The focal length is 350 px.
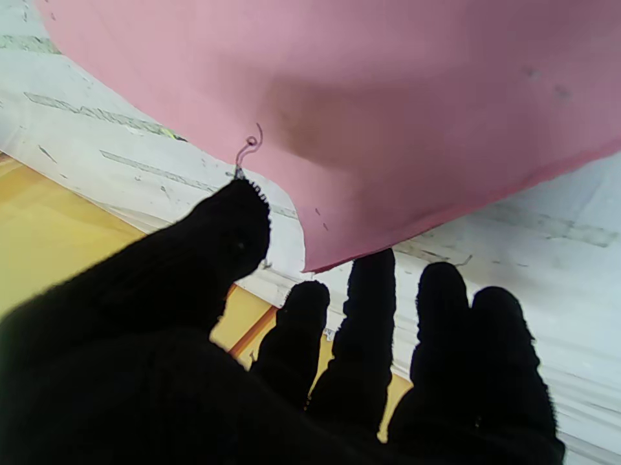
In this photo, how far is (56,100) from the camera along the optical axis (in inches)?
8.96

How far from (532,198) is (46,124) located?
0.332 metres

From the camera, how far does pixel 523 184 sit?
0.324ft

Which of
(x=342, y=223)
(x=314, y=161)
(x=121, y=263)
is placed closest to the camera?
(x=121, y=263)

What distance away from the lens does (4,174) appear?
46.2 cm

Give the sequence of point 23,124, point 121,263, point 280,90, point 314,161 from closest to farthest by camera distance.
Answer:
point 121,263 → point 280,90 → point 314,161 → point 23,124

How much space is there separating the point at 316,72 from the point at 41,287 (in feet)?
1.445

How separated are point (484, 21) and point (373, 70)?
2.7 cm

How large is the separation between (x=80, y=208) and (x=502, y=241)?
497mm

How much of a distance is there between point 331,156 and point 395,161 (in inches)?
1.00

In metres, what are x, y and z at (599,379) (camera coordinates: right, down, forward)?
(0.146, 0.074, 0.172)

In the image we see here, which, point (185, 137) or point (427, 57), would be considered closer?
point (427, 57)

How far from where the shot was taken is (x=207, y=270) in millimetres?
71

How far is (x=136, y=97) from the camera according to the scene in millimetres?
166

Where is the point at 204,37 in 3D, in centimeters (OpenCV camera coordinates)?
(-3.4, -6.3, 11.4)

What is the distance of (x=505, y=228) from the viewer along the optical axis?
0.389 ft

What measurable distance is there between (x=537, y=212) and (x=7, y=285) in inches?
19.71

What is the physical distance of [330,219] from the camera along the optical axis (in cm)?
16.6

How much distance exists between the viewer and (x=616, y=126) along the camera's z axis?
0.075 metres

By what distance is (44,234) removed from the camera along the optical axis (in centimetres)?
43.4

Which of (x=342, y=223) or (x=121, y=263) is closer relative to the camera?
(x=121, y=263)

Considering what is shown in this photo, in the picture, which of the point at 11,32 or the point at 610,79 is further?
the point at 11,32

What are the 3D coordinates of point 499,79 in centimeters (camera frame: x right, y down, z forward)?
(4.2, -3.4, 7.7)
